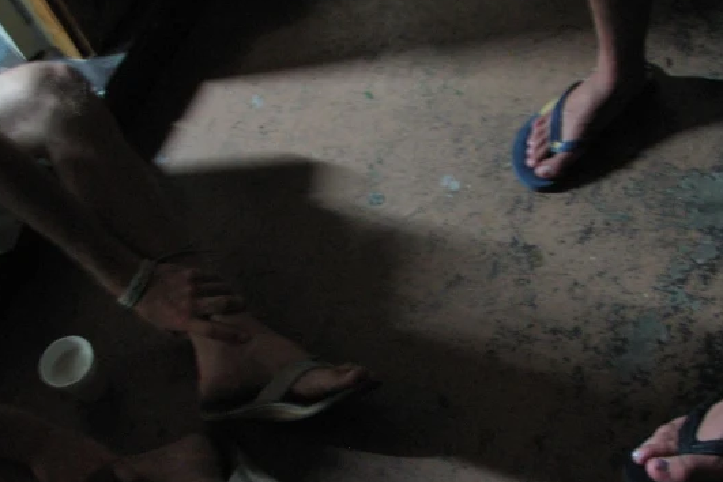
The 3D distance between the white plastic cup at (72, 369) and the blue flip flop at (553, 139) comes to 62.3 cm.
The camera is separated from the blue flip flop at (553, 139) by 109.2 cm.
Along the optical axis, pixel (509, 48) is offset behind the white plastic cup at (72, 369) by 16.9 cm.
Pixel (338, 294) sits 110.9 cm from the camera.
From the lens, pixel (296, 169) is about 122.5 cm away.
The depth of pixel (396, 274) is 110.4 cm.
